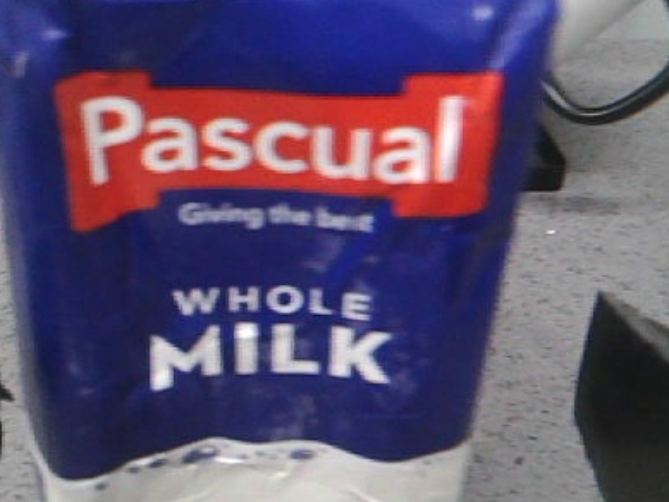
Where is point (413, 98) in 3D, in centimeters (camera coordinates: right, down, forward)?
(1.0, -1.9, 10.2)

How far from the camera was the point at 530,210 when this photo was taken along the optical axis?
1.286 ft

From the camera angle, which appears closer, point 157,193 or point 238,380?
point 157,193

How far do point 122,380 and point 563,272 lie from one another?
0.880ft

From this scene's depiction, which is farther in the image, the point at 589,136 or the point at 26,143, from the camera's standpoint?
the point at 589,136

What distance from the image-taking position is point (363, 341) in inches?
4.92

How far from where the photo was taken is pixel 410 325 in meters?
0.12

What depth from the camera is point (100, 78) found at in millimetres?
95

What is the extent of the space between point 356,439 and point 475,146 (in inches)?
2.13

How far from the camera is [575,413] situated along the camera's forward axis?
108 mm

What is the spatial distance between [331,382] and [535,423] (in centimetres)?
18.3

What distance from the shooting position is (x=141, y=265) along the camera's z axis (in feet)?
0.37

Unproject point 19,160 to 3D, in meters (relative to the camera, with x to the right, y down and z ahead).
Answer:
(-0.038, -0.011, 0.101)

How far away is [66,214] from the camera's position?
104 mm

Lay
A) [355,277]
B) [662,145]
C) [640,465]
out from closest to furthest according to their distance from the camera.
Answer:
[640,465] < [355,277] < [662,145]

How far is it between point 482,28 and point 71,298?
0.06m

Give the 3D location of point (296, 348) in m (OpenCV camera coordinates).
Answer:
(-0.006, 0.014, 0.125)

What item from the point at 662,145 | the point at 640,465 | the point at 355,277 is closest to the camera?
the point at 640,465

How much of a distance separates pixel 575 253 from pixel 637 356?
285mm

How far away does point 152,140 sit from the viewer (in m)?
0.10

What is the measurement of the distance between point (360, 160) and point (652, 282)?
283 millimetres

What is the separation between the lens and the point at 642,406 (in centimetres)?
9.2

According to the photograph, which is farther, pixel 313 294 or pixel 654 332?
pixel 313 294
